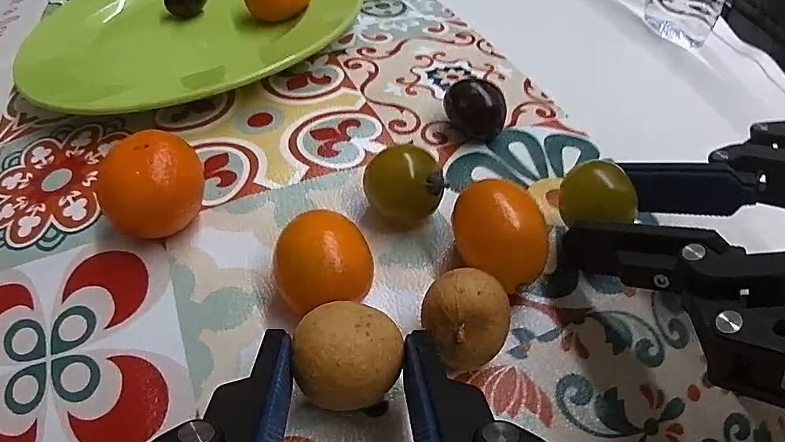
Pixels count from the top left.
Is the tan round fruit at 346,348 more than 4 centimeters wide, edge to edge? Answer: No
